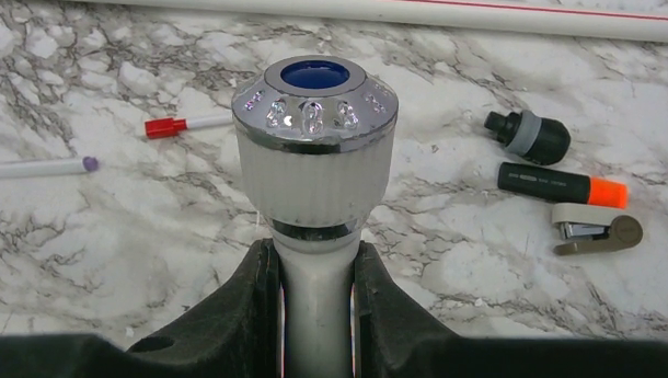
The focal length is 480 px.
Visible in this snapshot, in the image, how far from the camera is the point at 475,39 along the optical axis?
436 mm

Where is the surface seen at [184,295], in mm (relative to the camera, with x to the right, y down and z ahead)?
(-118, 84, 376)

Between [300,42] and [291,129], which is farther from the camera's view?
[300,42]

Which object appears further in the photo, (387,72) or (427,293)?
(387,72)

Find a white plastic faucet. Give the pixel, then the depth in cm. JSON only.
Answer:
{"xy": [314, 161], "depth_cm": 9.7}

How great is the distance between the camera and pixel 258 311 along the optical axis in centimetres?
9.0

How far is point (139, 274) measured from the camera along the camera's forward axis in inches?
14.88

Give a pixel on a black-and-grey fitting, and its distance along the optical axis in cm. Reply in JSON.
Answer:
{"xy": [528, 136], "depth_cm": 38.0}

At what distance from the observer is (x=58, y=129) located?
0.403 meters

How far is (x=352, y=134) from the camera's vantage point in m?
0.096

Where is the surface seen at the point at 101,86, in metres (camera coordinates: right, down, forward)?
(-0.202, -0.090, 0.413)

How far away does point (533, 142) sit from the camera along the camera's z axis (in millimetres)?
381

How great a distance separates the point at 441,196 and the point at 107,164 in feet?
0.923

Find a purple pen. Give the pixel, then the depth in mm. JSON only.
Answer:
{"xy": [19, 169], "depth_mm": 386}

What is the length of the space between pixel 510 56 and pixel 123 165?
0.356m

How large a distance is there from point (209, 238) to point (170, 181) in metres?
0.059

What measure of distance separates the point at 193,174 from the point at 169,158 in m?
0.025

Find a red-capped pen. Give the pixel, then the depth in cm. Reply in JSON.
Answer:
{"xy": [188, 125], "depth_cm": 40.3}

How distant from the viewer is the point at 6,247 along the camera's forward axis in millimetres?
379

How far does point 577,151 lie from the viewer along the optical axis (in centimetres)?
41.4

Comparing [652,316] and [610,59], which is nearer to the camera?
[652,316]
